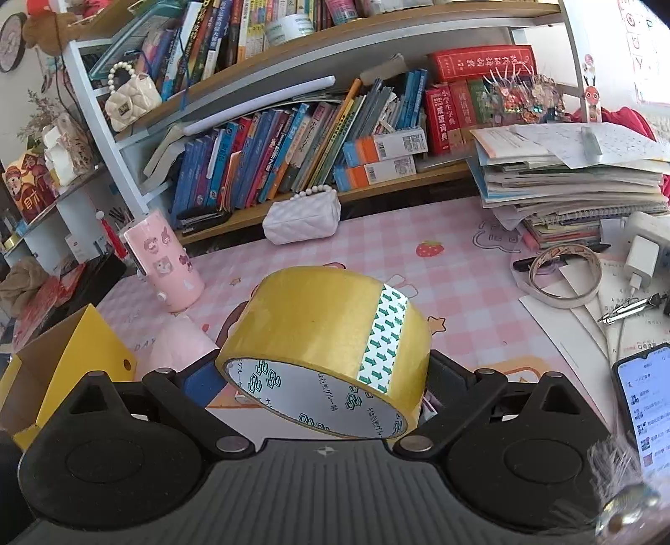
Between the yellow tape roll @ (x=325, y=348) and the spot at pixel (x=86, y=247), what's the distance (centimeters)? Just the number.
106.7

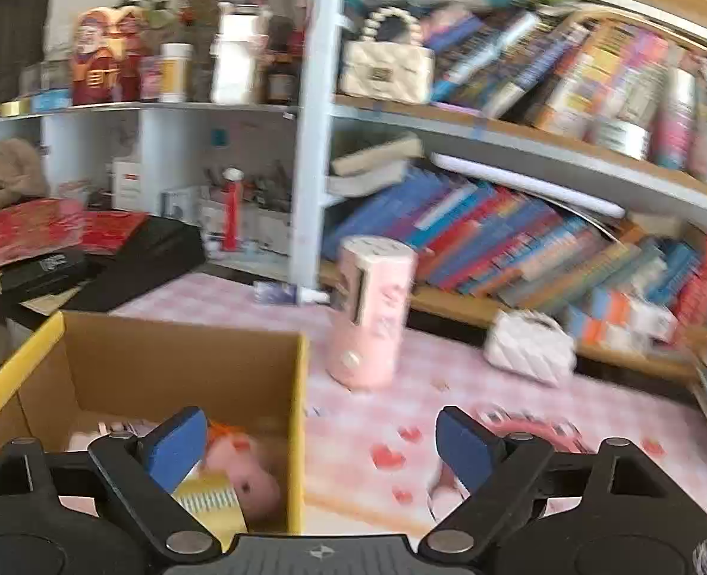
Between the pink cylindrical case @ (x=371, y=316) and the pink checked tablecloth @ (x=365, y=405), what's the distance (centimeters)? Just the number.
10.0

